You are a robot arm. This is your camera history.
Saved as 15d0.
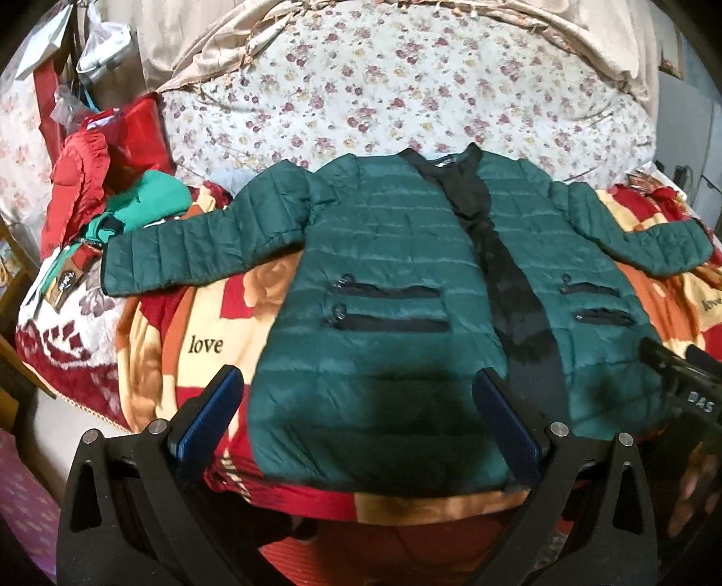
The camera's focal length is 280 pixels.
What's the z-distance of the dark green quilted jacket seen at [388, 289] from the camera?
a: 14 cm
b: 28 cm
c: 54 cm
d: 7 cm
b: 28 cm

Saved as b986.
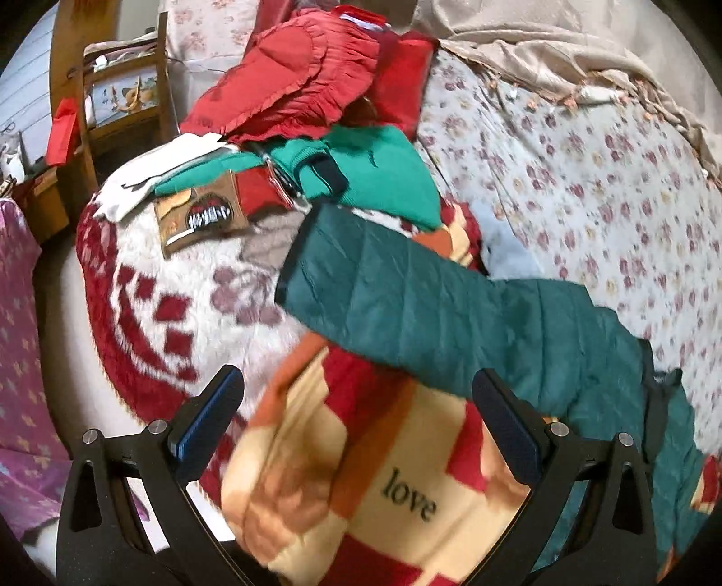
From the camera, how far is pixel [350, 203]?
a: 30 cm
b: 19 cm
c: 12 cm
a: 30 cm

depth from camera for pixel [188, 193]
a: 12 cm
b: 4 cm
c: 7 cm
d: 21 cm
d: 21 cm

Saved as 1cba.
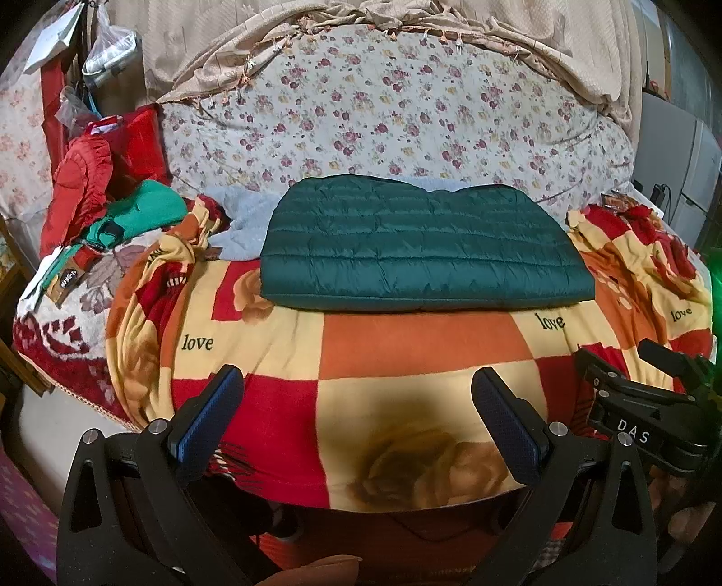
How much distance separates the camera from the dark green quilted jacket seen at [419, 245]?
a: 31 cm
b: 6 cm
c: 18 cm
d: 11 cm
a: 31 cm

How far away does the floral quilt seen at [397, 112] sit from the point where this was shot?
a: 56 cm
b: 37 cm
a: 56 cm

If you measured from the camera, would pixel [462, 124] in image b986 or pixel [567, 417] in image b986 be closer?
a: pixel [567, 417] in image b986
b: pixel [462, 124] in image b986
a: pixel [567, 417] in image b986

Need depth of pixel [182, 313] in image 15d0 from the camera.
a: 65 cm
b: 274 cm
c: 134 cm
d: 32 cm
d: 32 cm

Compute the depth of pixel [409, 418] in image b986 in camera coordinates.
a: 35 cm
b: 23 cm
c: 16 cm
b: 23 cm

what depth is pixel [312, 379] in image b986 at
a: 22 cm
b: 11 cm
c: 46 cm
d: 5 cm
a: 22 cm

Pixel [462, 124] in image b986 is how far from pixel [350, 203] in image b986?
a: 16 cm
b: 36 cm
b: 36 cm

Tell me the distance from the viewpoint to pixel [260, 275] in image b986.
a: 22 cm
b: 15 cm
a: 22 cm

